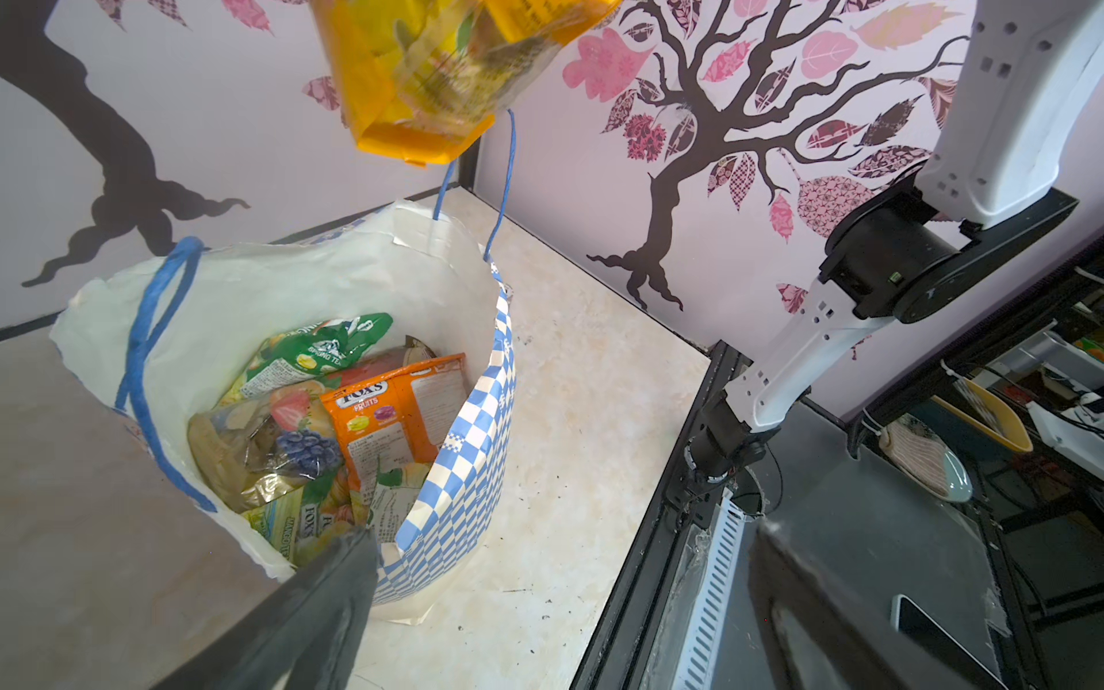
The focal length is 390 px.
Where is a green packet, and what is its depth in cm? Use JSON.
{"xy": [322, 347], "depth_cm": 38.1}
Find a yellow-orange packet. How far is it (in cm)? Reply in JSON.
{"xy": [418, 72], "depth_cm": 15.7}
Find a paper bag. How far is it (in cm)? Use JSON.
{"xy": [471, 478], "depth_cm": 24.7}
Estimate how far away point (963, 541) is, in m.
0.682
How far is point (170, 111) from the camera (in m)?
0.494
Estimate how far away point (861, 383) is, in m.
0.762
